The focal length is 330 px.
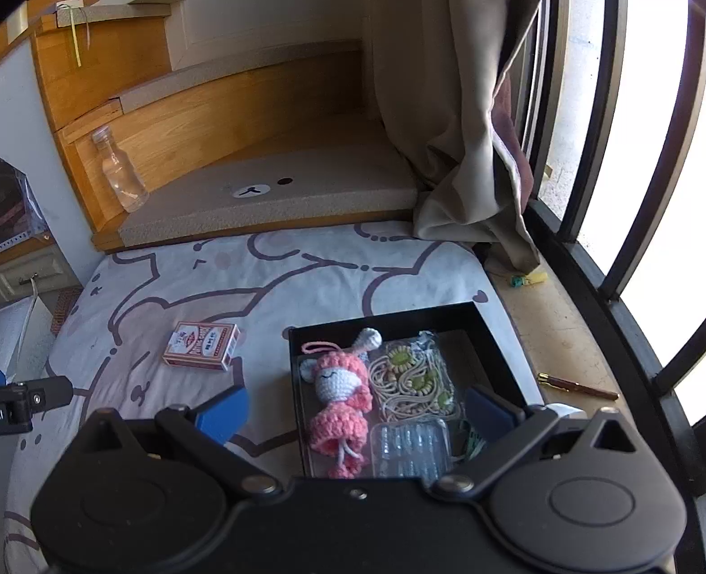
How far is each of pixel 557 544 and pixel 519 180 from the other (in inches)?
19.18

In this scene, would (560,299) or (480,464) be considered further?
(560,299)

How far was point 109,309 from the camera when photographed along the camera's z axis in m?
0.446

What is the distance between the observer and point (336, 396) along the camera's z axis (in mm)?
293

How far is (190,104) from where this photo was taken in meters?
0.571

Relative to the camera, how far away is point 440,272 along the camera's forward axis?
0.476 metres

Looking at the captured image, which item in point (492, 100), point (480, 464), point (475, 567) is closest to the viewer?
point (475, 567)

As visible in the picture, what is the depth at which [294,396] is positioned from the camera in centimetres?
26.5

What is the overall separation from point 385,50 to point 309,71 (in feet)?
0.906

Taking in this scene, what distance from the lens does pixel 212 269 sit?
50.0cm

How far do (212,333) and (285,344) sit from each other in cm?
9.3

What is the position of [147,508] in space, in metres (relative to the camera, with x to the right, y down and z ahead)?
(-0.037, 0.038, 0.041)

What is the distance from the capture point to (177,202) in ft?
1.812

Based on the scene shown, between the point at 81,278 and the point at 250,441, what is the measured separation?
0.648 metres

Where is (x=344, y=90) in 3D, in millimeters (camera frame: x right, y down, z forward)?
(-29, -583, 868)

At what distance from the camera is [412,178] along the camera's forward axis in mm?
550

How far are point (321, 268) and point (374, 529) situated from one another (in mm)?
454

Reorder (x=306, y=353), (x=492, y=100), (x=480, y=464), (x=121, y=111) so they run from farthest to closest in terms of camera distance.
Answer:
(x=121, y=111), (x=492, y=100), (x=306, y=353), (x=480, y=464)

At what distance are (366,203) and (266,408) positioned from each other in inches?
14.00

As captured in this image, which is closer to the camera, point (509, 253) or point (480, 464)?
point (480, 464)

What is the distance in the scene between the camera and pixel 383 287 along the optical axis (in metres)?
0.455

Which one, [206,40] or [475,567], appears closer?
[475,567]

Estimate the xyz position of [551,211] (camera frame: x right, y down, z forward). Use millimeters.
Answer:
(345, -136, 500)
